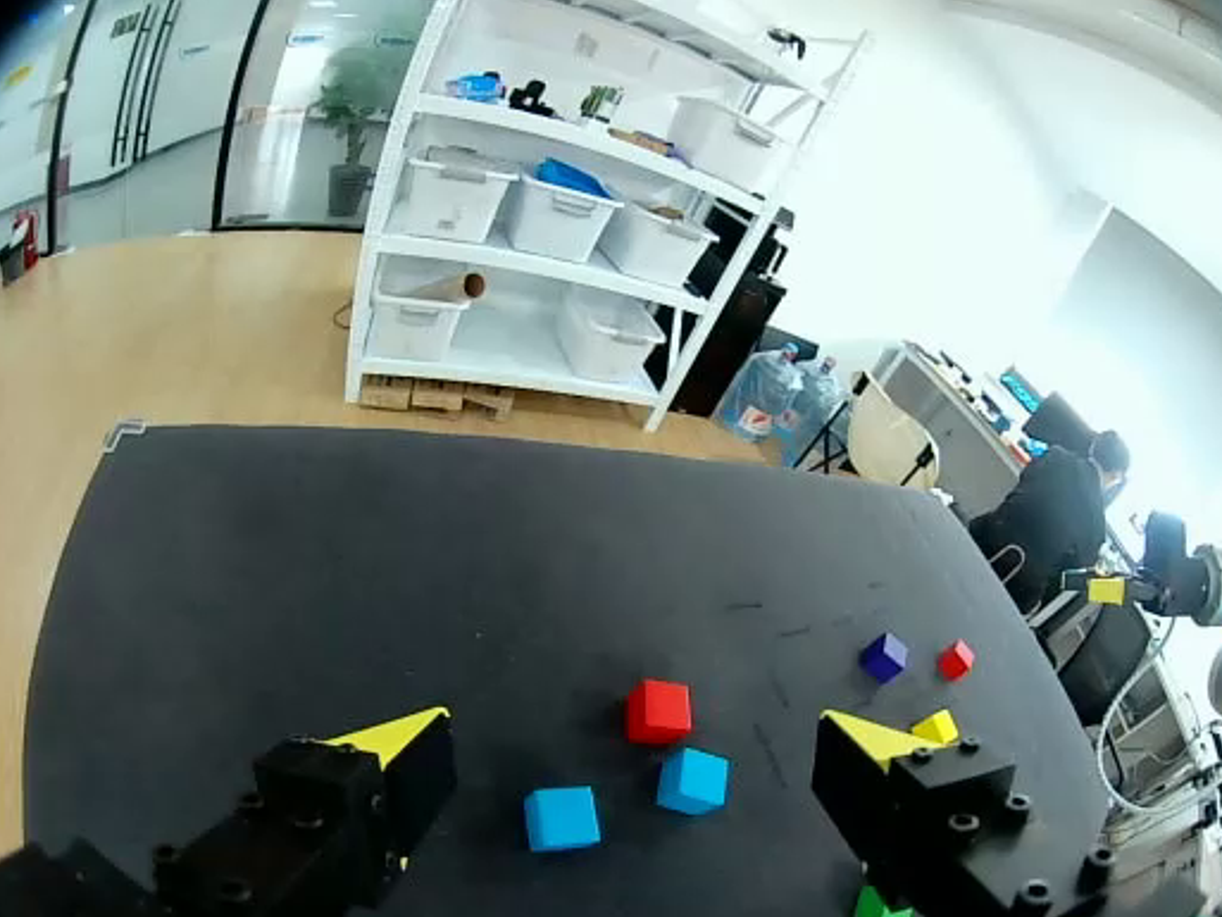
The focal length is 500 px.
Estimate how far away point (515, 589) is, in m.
0.333
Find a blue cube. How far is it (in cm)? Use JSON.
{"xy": [691, 787], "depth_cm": 25.3}
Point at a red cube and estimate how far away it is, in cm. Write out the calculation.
Location: (661, 720)
Edges: (627, 712), (689, 712)
Apparent size = 689 - 627 = 62 px
Physical size ~ 3.7 cm
Distance from the camera = focal length * physical size / apparent size = 500 * 3.7 / 62 = 29.8 cm
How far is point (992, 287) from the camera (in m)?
2.512
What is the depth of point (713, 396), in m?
2.122
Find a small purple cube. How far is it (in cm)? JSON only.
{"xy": [882, 656], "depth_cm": 40.6}
